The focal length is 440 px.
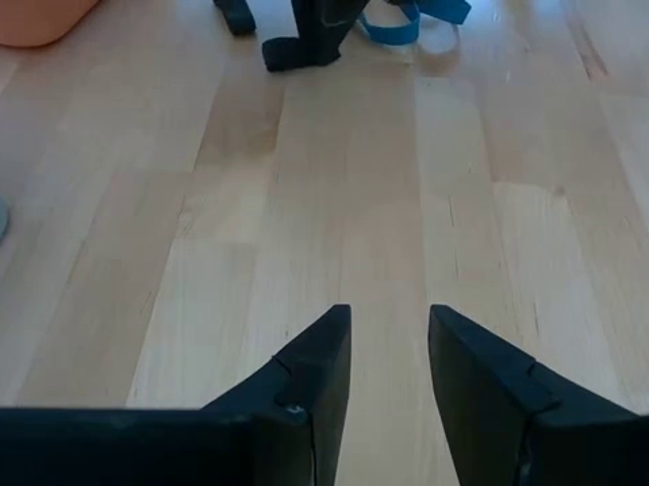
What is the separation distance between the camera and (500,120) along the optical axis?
0.297 metres

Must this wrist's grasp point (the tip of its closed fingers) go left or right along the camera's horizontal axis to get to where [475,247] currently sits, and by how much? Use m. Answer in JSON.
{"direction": "right", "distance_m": 0.068}

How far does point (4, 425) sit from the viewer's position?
36 mm

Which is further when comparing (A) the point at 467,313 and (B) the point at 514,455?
(A) the point at 467,313

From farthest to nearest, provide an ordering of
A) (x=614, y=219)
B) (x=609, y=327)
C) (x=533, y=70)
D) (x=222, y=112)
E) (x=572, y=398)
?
(x=533, y=70) > (x=222, y=112) > (x=614, y=219) > (x=609, y=327) > (x=572, y=398)

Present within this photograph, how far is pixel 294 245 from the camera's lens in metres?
0.242

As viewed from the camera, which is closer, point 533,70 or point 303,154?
point 303,154

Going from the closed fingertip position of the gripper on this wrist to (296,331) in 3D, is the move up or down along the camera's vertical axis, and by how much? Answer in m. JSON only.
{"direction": "down", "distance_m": 0.023}

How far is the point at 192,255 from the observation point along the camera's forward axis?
0.780ft

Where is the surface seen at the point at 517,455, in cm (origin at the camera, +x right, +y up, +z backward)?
(2.7, -3.0, -6.0)

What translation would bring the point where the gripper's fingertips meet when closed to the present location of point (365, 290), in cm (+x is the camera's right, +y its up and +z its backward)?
(0.4, -0.5, -11.9)

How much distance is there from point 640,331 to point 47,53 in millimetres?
420

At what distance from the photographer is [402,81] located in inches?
12.41

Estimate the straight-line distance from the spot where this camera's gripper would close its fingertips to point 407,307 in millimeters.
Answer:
118

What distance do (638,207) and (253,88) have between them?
0.264 meters

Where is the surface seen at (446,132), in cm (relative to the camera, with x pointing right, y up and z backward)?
(8.2, 7.4, -28.9)

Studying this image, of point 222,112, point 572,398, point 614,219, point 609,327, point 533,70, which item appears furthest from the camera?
point 533,70

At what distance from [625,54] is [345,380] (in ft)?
1.287

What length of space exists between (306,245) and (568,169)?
178 mm

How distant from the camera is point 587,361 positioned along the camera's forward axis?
8.18 inches

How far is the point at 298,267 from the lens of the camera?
0.234 metres

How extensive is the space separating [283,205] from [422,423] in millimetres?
138

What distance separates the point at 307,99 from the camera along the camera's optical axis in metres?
0.304

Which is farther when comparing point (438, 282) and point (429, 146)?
point (429, 146)

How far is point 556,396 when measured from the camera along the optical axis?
60mm

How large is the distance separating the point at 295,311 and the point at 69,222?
13.6 cm

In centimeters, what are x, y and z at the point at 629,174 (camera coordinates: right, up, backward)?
(20.0, 4.5, -27.2)
